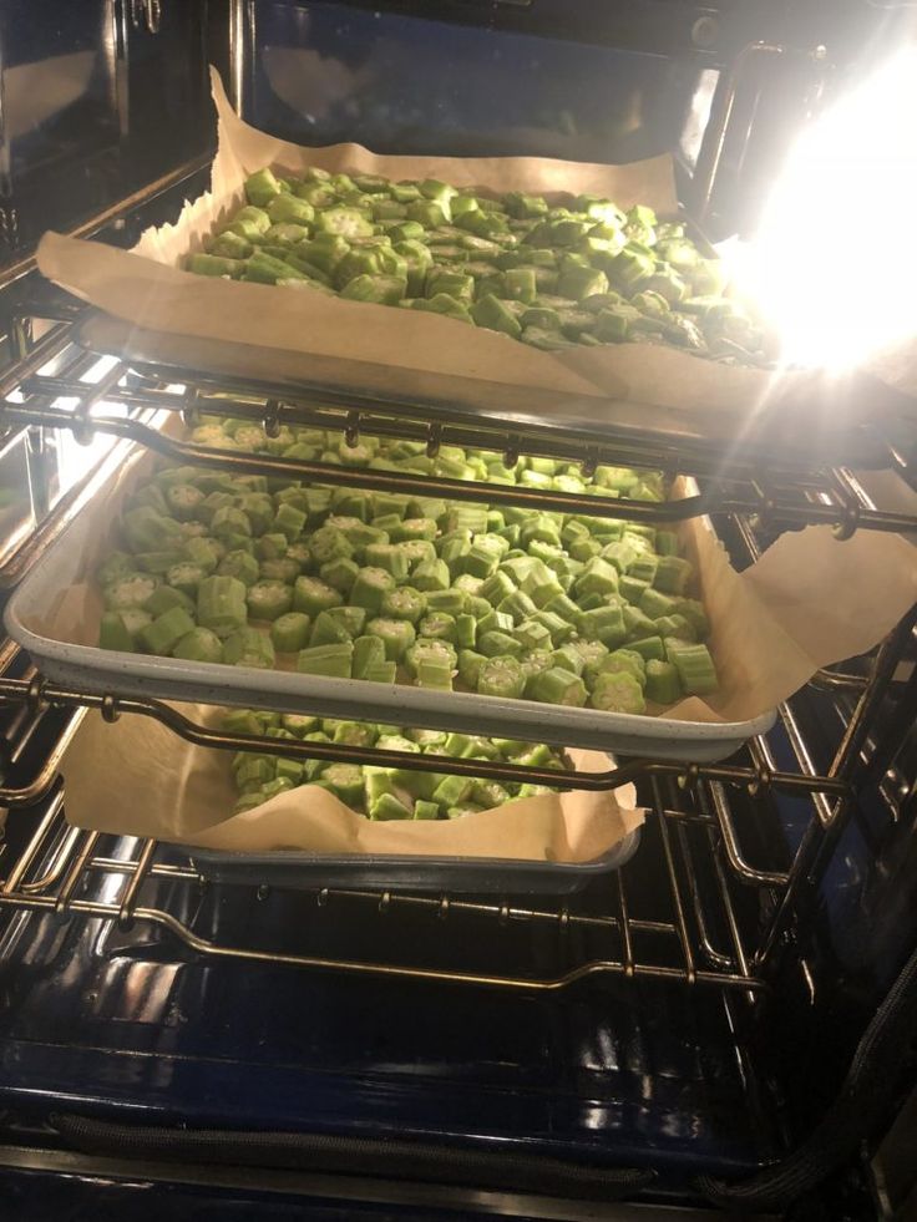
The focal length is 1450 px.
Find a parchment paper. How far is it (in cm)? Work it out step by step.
Position in the image: (307, 810)
Endpoints: (67, 780), (626, 835)
Span in the image = √((626 − 67)² + (835 − 780)²) = 562 px
True span ≈ 37.3 cm
Depth = focal length × true span ÷ span in the image = 1450 × 37.3 ÷ 562 = 96.2 cm
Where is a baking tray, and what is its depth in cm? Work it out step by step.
Position in the image: (411, 872)
Endpoints: (194, 868), (617, 868)
Span in the image = 617 − 194 = 423 px
True span ≈ 27.8 cm
Depth = focal length × true span ÷ span in the image = 1450 × 27.8 ÷ 423 = 95.3 cm
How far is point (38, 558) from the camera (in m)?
0.915
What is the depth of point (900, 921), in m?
0.877
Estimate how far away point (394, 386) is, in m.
0.808
